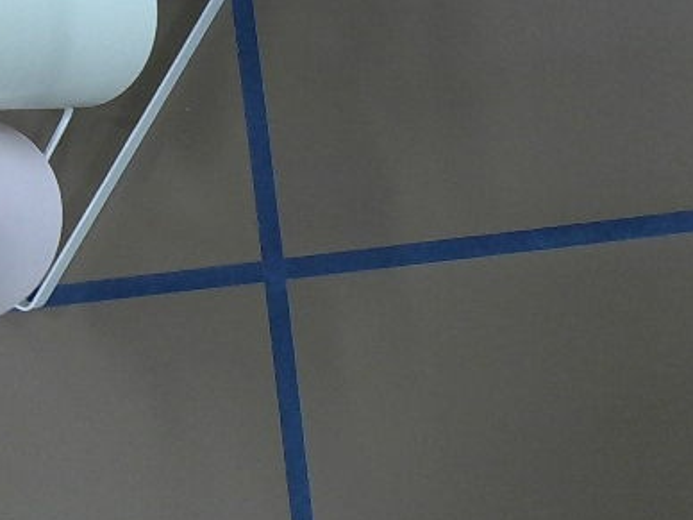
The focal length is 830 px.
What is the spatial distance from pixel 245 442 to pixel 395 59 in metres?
0.188

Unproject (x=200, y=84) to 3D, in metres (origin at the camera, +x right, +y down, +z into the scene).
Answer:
(-0.067, -0.081, 0.378)

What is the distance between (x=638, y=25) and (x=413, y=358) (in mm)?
180

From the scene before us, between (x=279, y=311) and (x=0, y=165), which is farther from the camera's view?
(x=279, y=311)

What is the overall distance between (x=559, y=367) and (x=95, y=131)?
0.779 feet

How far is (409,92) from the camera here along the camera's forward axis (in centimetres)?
37.6

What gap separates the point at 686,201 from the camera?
37.5 centimetres

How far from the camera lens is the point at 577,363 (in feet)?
1.243

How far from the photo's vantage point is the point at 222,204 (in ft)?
1.247

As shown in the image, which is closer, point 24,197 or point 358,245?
point 24,197

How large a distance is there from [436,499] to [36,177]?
225 mm

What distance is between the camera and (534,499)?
38.2 centimetres

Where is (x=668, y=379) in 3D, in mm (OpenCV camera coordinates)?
(143, 53, 378)

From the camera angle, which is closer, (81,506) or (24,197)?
(24,197)

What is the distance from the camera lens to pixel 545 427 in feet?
1.248

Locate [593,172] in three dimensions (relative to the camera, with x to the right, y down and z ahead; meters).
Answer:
(0.111, -0.039, 0.375)

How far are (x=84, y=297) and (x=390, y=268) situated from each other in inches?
5.60

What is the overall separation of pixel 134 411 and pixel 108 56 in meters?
0.179

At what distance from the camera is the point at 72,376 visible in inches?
15.15

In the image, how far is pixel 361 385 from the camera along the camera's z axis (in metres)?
0.382

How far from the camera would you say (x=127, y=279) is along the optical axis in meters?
0.383
